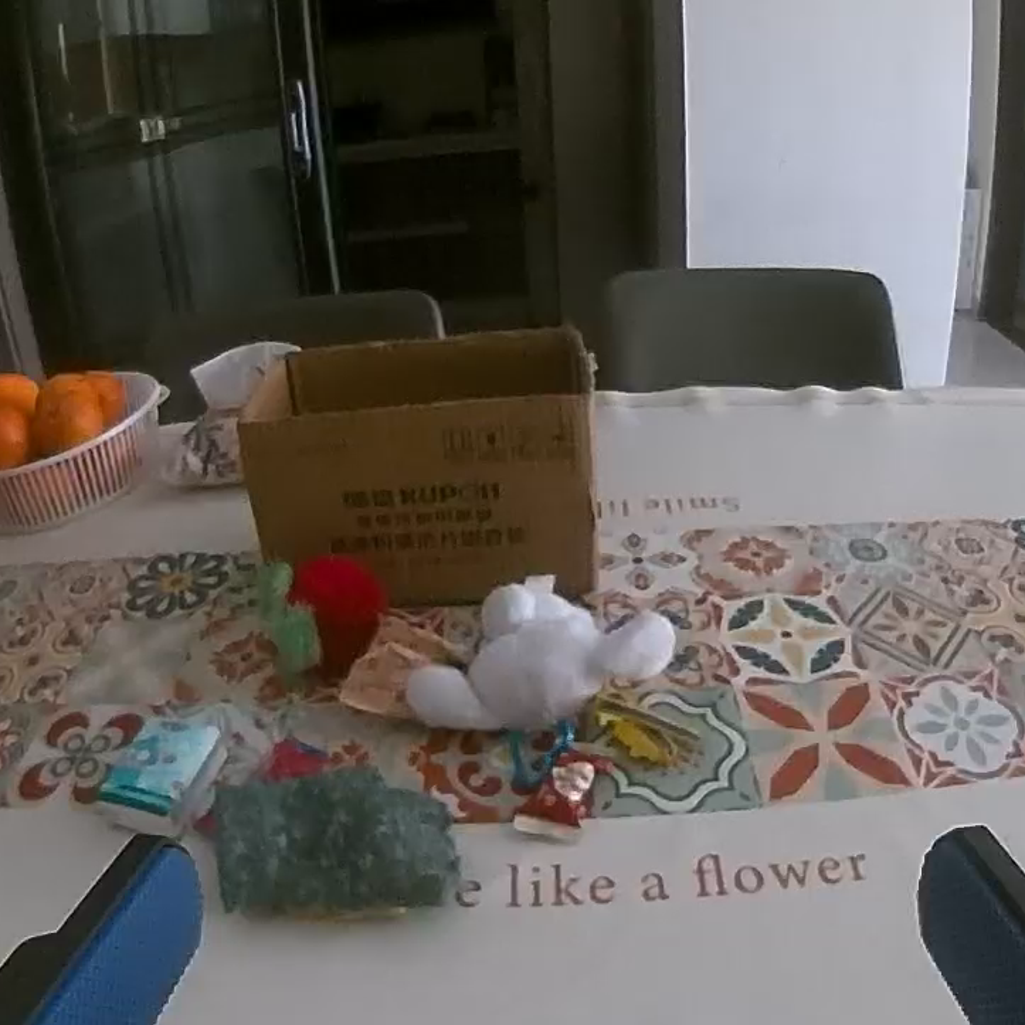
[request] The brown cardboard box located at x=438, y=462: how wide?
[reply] approximately 22.9 cm
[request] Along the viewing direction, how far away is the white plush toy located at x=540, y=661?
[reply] approximately 48.0 cm
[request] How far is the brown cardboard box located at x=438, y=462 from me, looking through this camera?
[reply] approximately 54.9 cm
